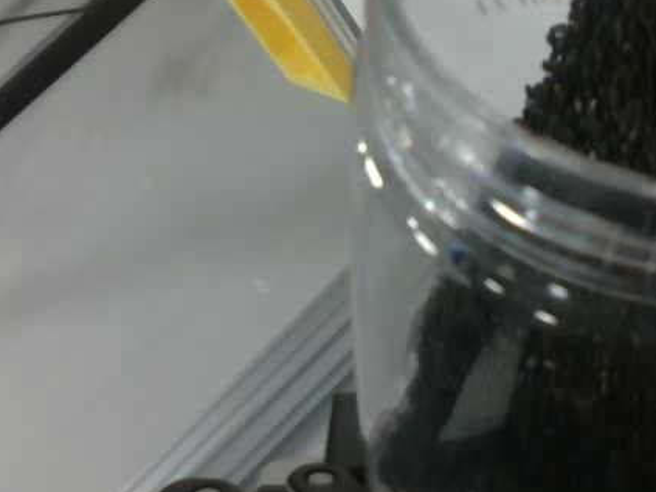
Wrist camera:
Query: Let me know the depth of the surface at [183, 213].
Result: 1396 millimeters.
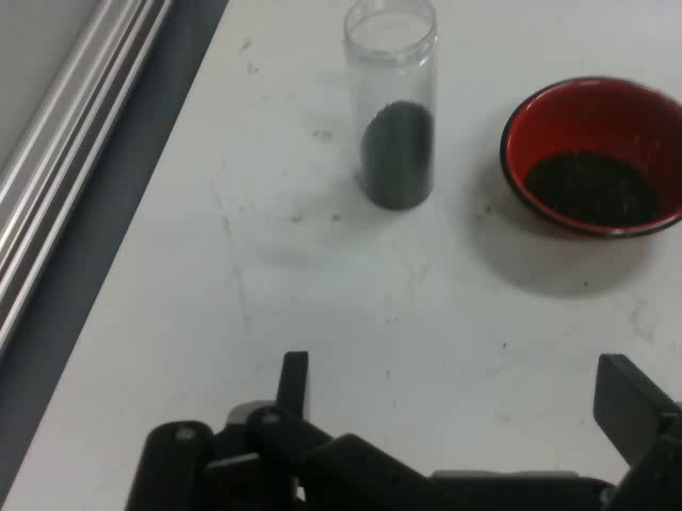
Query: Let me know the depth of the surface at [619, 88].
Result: 530 millimeters.
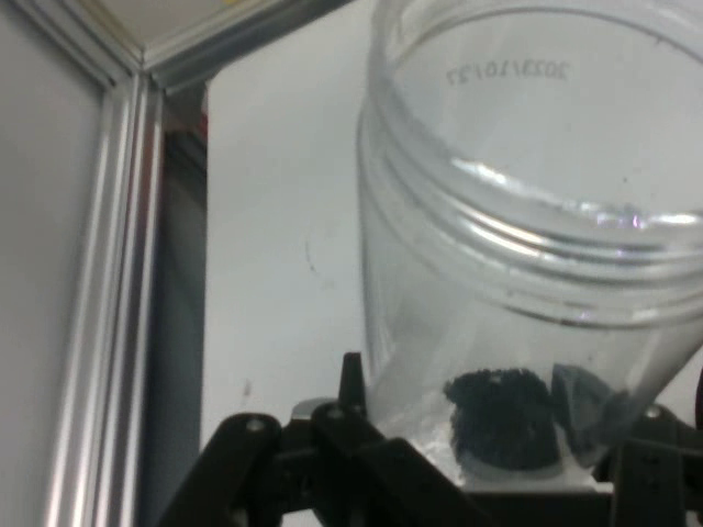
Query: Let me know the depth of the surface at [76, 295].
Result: 714 millimeters.
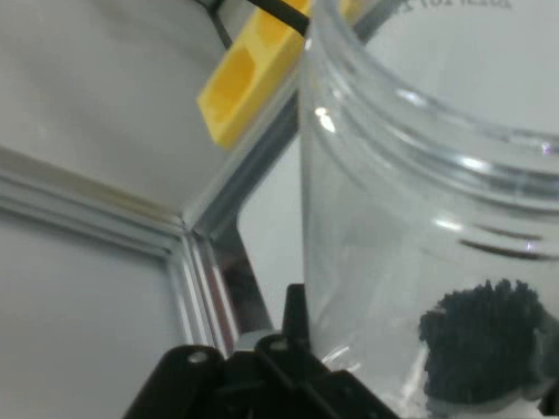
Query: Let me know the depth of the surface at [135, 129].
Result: 1365 millimeters.
